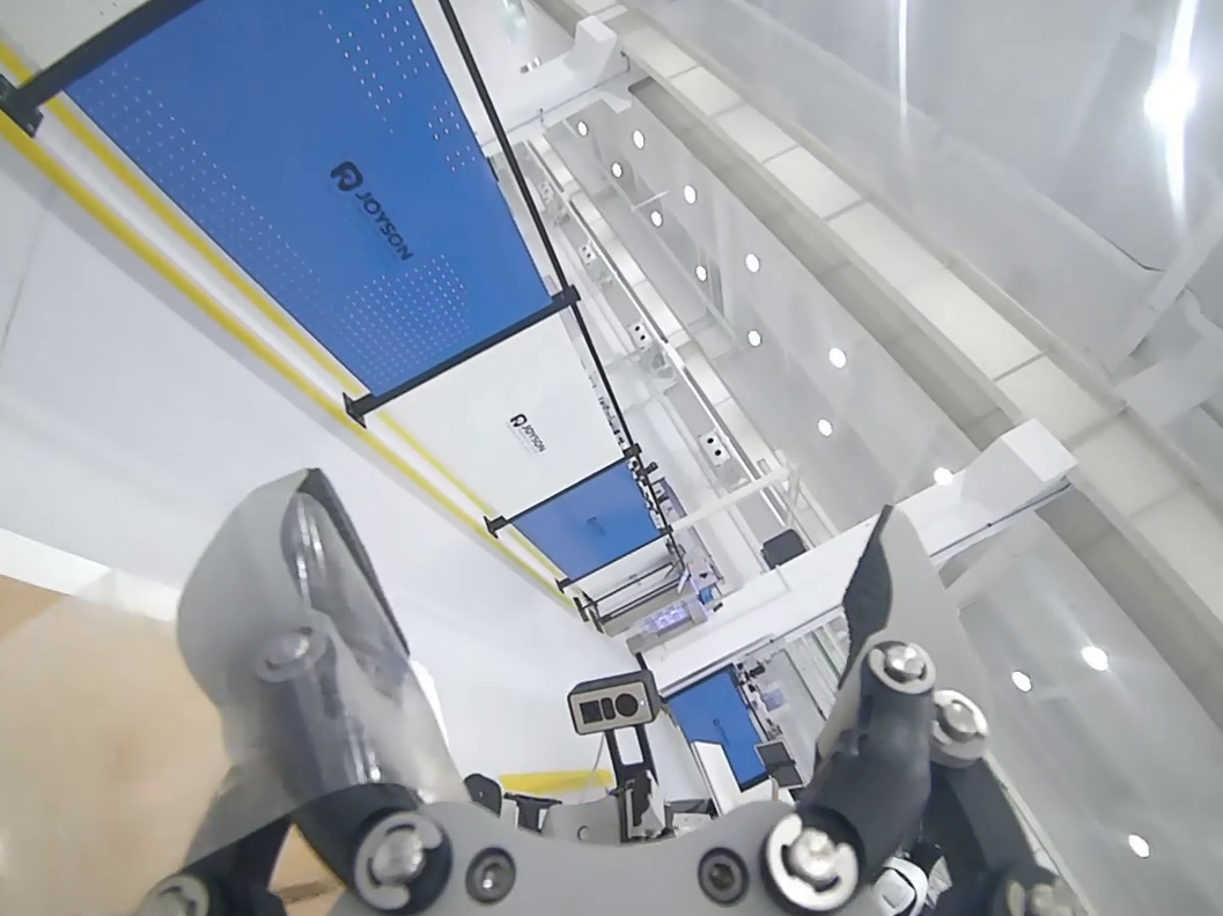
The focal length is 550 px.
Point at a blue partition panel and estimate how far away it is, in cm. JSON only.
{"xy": [238, 131], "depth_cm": 159.3}
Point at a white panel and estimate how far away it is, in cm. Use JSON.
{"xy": [505, 397], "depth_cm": 287.5}
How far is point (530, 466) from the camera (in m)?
3.442
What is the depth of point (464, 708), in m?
2.244
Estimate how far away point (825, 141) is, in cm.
576.6
